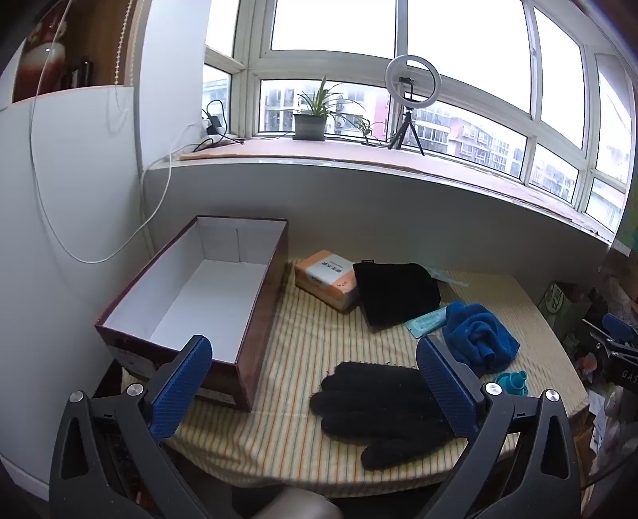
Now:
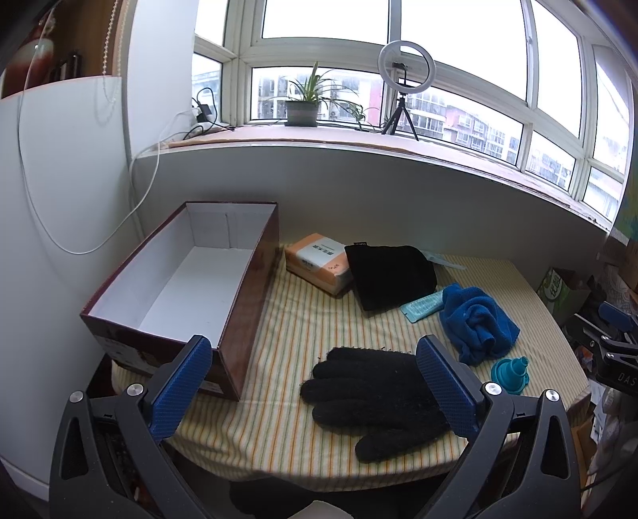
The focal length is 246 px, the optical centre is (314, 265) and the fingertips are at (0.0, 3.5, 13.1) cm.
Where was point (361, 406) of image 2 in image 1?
[367, 417]
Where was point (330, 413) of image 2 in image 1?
[337, 423]
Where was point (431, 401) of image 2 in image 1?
[433, 412]
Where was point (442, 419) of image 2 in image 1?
[444, 429]
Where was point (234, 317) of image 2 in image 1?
[250, 331]
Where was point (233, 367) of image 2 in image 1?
[245, 379]
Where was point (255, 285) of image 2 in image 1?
[265, 300]
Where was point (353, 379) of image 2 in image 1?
[360, 392]
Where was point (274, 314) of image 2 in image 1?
[284, 329]
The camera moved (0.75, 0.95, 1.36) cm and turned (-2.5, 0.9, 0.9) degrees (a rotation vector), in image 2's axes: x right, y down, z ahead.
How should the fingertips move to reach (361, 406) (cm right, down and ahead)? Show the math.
In image 1: (367, 417)
Lens distortion: too large to triangulate
Estimated depth ≈ 20.4 cm
Right of the camera ≈ 4.4 cm
Down from the camera ≈ 13.4 cm
Offset = (right, down, depth) - fingertips = (4.4, 13.4, 20.4) - (0.0, 3.5, 13.1) = (4.4, 9.9, 7.3) cm
Would closing now pinch that exact spot? no
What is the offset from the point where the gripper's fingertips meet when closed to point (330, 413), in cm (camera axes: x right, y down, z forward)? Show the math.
In image 1: (337, 423)
Lens distortion: too large to triangulate
Estimated depth ≈ 20.6 cm
Right of the camera ≈ 1.5 cm
Down from the camera ≈ 14.1 cm
Offset = (right, down, depth) - fingertips = (1.5, 14.1, 20.6) - (0.0, 3.5, 13.1) = (1.5, 10.6, 7.5) cm
Would closing now pinch that exact spot? no
